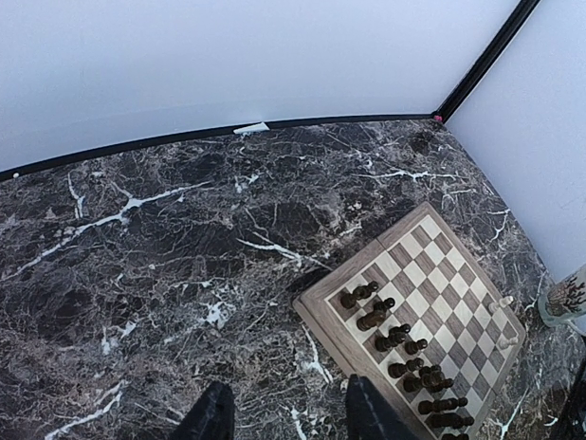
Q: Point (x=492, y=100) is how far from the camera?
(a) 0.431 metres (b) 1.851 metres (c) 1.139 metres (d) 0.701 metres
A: d
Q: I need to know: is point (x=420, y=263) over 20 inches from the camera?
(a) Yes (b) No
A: b
